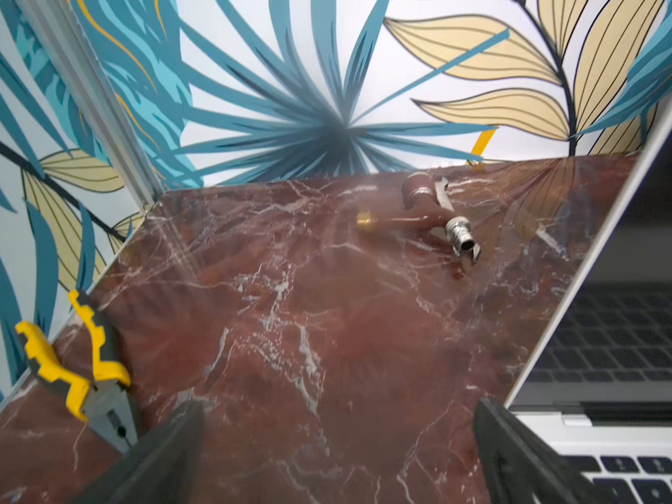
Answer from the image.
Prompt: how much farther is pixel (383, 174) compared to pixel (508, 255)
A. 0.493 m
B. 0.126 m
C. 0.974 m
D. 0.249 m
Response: B. 0.126 m

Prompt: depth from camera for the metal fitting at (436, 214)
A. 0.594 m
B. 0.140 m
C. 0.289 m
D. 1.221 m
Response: C. 0.289 m

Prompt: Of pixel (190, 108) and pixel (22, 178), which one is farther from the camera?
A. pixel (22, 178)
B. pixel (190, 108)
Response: B. pixel (190, 108)

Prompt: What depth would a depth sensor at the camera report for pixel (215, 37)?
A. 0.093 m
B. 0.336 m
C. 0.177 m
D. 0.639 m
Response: B. 0.336 m

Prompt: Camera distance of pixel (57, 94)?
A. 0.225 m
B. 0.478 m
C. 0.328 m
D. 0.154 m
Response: C. 0.328 m

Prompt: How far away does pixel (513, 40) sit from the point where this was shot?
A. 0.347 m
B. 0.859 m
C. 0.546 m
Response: A. 0.347 m

